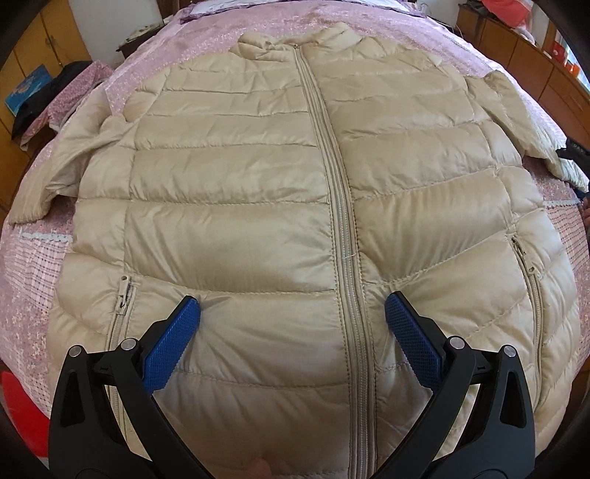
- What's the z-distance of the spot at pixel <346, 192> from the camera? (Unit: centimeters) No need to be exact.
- The camera is 12 centimeters from the spot at pixel <346, 192>.
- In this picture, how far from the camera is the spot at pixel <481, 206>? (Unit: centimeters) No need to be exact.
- It's about 10 centimeters away.
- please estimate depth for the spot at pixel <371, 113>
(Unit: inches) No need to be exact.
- 6 inches from the camera.
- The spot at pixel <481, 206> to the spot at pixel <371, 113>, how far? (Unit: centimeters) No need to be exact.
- My estimate is 11 centimeters.
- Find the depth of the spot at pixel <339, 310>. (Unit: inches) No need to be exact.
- Looks like 3 inches.
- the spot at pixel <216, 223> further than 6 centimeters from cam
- Yes.
